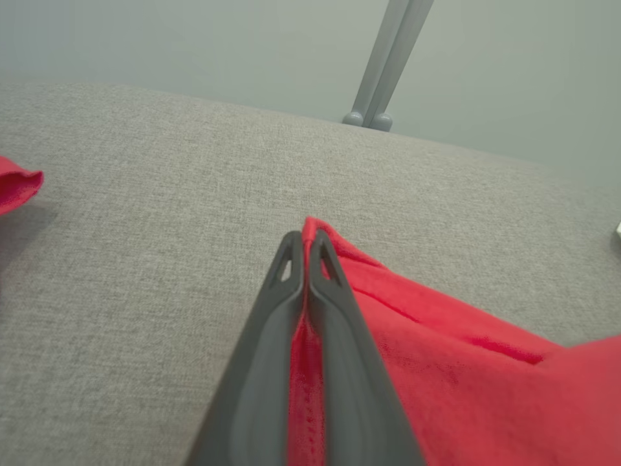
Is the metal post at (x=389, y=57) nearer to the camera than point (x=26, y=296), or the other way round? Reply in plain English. Point (x=26, y=296) is the nearer one.
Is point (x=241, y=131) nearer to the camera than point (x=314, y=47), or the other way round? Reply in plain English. Point (x=241, y=131) is the nearer one.
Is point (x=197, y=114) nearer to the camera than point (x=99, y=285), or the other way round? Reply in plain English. Point (x=99, y=285) is the nearer one.
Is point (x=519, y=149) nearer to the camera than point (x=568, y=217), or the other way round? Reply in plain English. Point (x=568, y=217) is the nearer one.
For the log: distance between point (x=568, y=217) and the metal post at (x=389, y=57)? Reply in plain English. Somewhere around 41.6 cm.
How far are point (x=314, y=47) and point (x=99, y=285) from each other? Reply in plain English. Roughly 52.0 cm in a straight line.
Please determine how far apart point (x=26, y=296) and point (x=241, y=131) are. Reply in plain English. Around 17.4 cm, point to point.
